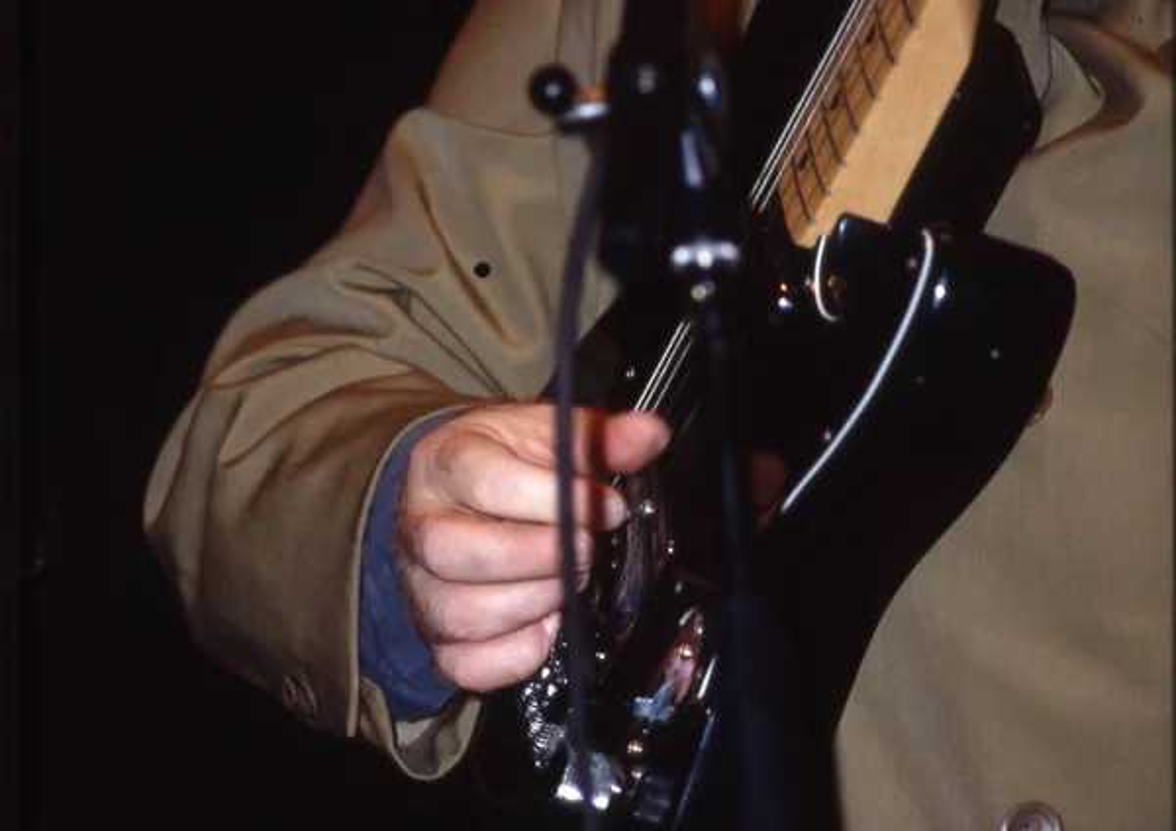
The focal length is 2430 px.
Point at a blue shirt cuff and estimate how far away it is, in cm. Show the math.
Pixel: (387, 602)
Edges: (398, 441), (398, 720)
Span in the image = 720 - 441 = 279 px
Actual span: about 10.5 cm
Distance from the camera = focal length * actual span / span in the image = 2430 * 10.5 / 279 = 91.5 cm
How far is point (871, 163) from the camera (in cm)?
85.7
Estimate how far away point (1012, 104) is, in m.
0.83
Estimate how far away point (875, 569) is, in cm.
82.9
